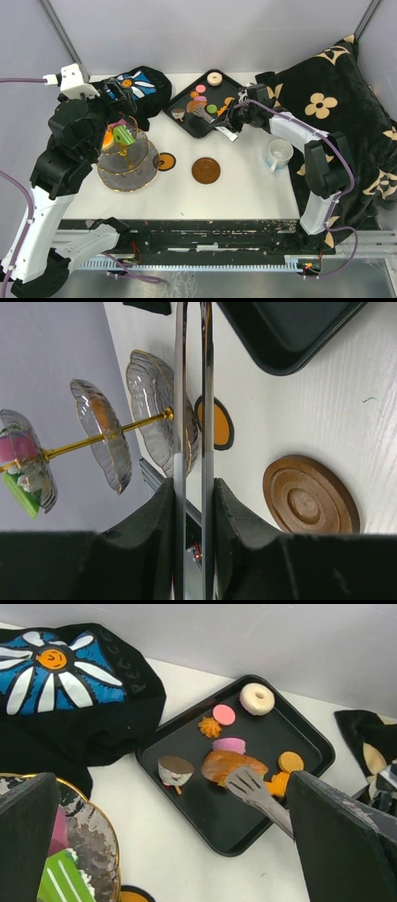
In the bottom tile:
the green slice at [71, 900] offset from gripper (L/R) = Left by 7.0cm.
